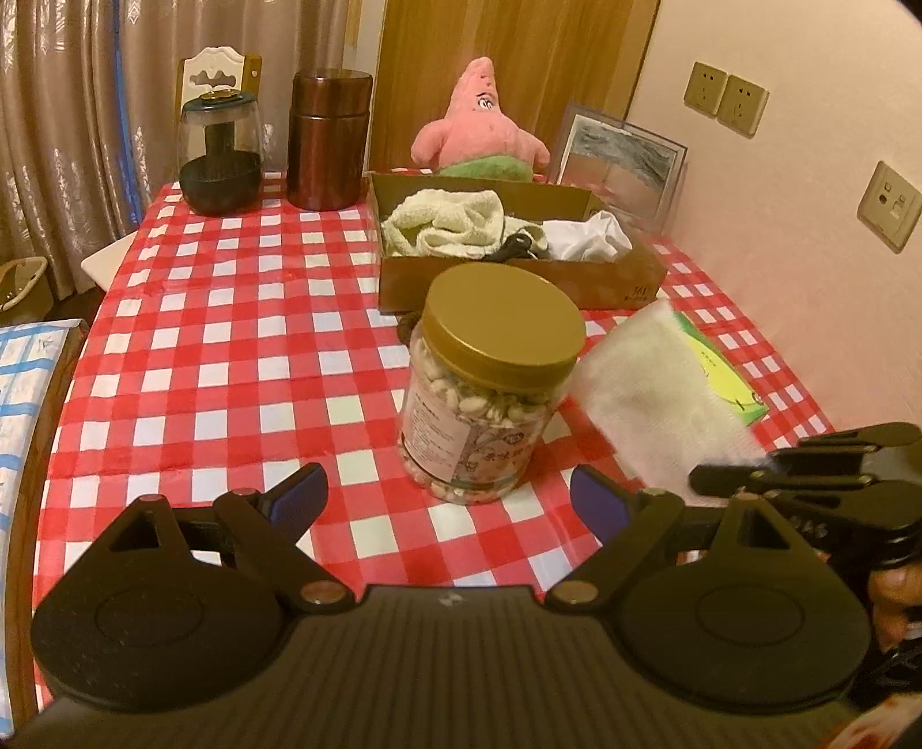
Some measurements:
### camera to the shallow cardboard box distance pls
Report lengths in centimetres. Round it.
46 cm

### is the nut jar at (x=497, y=339) thinner than 19 cm across
Yes

### How long do you think the nut jar at (x=497, y=339) is in centimetres? Round it.
16 cm

